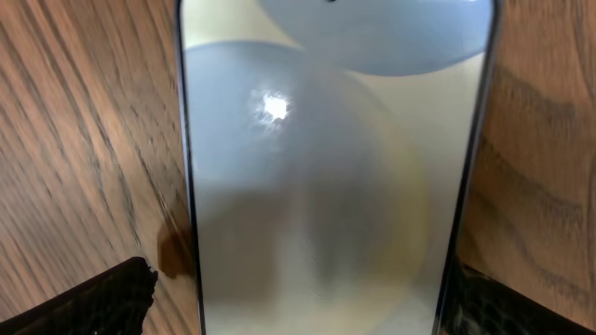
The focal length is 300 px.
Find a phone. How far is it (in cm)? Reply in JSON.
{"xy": [333, 87], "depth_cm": 8.1}
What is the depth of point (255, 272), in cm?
9.7
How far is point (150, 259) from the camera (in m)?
0.102
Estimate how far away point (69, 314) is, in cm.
6.4
